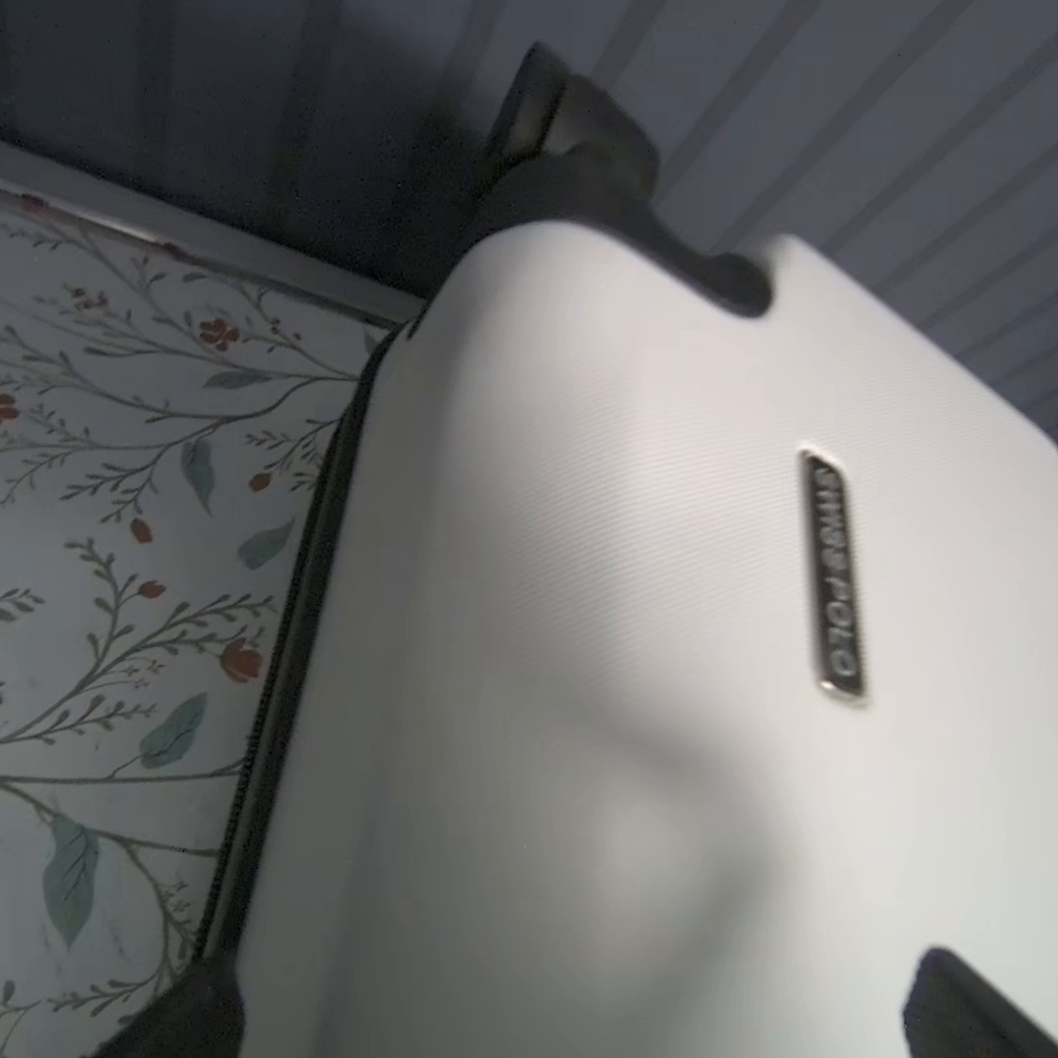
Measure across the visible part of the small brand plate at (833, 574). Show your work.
True size ≈ 5.3 cm
Opposite edges: (822, 458), (844, 695)
Apparent size = √((844 − 822)² + (695 − 458)²) = 238 px
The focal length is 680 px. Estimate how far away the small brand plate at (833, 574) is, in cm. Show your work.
Distance = focal length × true size / apparent size = 680 × 5.3 / 238 = 15.1 cm
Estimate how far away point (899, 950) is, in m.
0.12
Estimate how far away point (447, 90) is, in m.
0.30
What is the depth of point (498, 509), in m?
0.12
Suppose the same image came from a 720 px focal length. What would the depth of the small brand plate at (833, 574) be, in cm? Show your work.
Distance = focal length × true size / apparent size = 720 × 5.3 / 238 = 16.0 cm
